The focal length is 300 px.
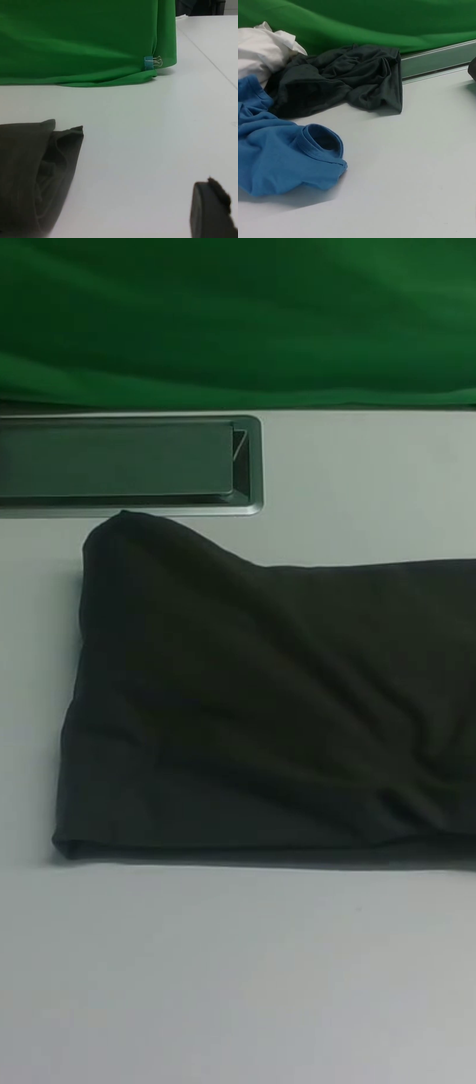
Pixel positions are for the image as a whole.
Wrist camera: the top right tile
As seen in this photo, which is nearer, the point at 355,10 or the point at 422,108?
the point at 422,108

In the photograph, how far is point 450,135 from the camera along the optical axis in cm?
38.8

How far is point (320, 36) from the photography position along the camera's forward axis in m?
0.61

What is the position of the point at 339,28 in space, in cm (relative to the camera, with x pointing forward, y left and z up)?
(60.6, 3.5, 18.0)

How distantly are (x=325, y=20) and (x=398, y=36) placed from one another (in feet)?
0.49

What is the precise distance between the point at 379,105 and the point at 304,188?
0.18 m

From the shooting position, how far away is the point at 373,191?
33.9cm

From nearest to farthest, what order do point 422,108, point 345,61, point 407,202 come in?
point 407,202
point 422,108
point 345,61

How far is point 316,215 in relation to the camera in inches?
12.99

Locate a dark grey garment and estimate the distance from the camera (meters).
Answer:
(336,81), 0.515 meters

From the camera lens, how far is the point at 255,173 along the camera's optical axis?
365mm

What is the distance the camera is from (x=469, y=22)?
622 mm

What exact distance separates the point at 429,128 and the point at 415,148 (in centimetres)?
4.6

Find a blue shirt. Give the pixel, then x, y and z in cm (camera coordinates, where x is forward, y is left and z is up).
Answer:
(260,145), at (37.8, 11.5, -3.2)

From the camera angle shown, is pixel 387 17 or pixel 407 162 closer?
pixel 407 162

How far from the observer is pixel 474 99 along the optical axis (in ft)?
1.46

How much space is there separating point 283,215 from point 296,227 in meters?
0.03

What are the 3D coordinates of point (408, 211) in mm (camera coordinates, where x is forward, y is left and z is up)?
(303, -53, -96)

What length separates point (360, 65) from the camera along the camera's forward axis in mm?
533
